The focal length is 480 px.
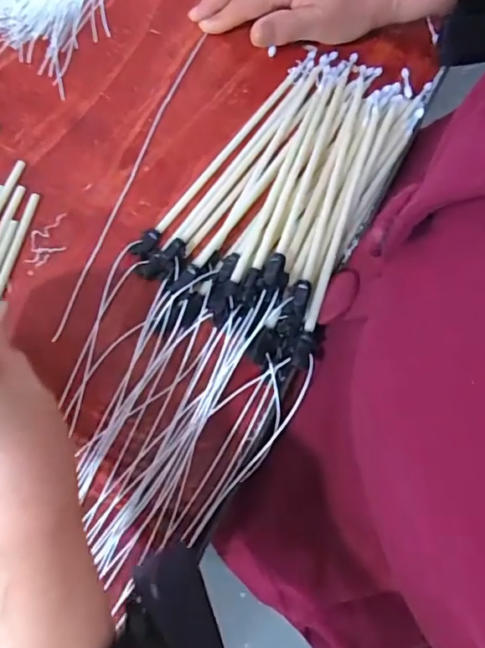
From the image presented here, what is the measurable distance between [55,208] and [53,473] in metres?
0.197

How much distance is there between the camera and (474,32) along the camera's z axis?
13.09 inches

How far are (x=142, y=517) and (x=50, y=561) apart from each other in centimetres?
10.4

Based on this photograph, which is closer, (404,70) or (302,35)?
(302,35)

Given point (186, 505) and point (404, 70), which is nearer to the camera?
point (186, 505)

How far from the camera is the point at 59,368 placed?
1.021 ft

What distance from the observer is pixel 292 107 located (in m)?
0.355

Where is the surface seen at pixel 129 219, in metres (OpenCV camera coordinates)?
(-0.084, -0.078, 0.337)

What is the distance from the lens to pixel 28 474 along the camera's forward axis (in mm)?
205

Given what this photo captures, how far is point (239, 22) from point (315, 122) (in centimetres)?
10.6

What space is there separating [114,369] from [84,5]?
312mm

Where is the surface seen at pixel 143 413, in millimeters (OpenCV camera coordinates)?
(-65, 55, 317)

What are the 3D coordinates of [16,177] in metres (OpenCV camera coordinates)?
(-0.170, -0.110, 0.331)

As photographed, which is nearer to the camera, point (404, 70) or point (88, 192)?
point (88, 192)

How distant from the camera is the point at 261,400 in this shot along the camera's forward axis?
1.036 feet

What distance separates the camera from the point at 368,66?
37.2 cm

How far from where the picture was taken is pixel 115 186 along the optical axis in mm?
340

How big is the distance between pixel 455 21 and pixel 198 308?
279mm

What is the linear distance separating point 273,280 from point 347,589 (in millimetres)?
197

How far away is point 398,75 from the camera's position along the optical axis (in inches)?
14.74

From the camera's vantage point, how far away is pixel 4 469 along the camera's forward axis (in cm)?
20.2
